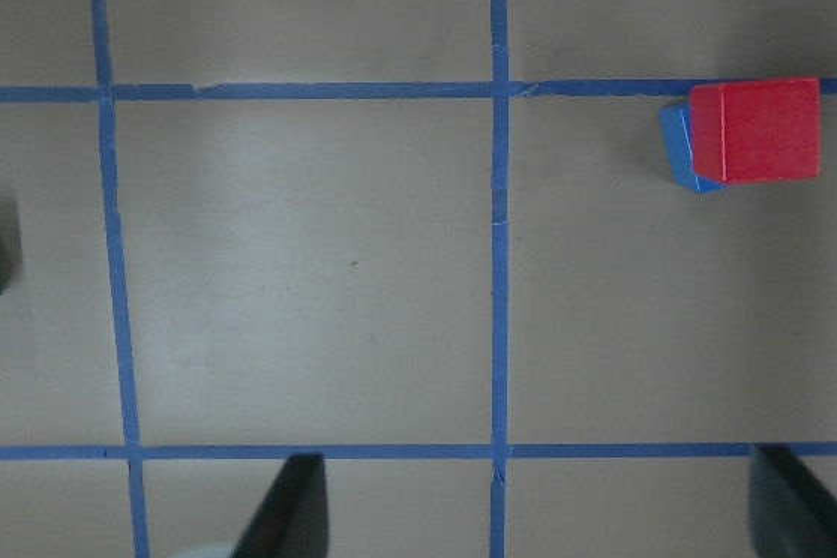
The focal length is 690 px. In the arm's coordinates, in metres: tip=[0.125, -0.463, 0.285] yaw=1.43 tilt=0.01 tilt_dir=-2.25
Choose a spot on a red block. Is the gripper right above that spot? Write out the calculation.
Red block: pixel (756, 126)
Going straight down, the gripper lands at: (506, 264)
Gap right in the image ≈ 0.122 m
Gap up in the image ≈ 0.083 m
Image right, in the arm's axes = (cos(yaw), sin(yaw)) = (cos(1.43), sin(1.43)) = (0.140, 0.990)
Image up, in the arm's axes = (-sin(yaw), cos(yaw)) = (-0.990, 0.140)
Move = gap right · image right + gap up · image up = 0.122 · (0.140, 0.990) + 0.083 · (-0.990, 0.140) = (-0.065, 0.132) m
New position = tip + move = (0.125, -0.463) + (-0.065, 0.132) = (0.060, -0.331) m
Length of the move = √((-0.065)² + 0.132²) = 0.147 m
Lined up (within 0.02 m)? 0.147 ≥ 0.02, so no
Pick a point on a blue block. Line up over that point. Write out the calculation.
Blue block: pixel (674, 116)
Going straight down, the gripper lands at: (506, 264)
Gap right in the image ≈ 0.096 m
Gap up in the image ≈ 0.090 m
Image right, in the arm's axes = (cos(yaw), sin(yaw)) = (cos(1.43), sin(1.43)) = (0.140, 0.990)
Image up, in the arm's axes = (-sin(yaw), cos(yaw)) = (-0.990, 0.140)
Move = gap right · image right + gap up · image up = 0.096 · (0.140, 0.990) + 0.090 · (-0.990, 0.140) = (-0.076, 0.108) m
New position = tip + move = (0.125, -0.463) + (-0.076, 0.108) = (0.049, -0.355) m
Length of the move = √((-0.076)² + 0.108²) = 0.132 m
Lined up to begin with (within 0.02 m)? 0.132 ≥ 0.02, so no
